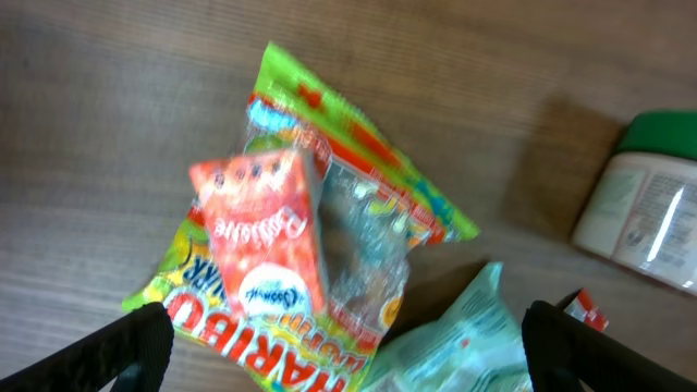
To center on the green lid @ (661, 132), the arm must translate right.
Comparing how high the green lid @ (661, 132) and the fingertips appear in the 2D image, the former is higher.
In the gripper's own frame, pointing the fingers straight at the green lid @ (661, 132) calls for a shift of 161 millimeters right and 23 millimeters up.
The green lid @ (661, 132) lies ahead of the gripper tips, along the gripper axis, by 106 millimeters.
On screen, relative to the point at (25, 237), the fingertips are lower.
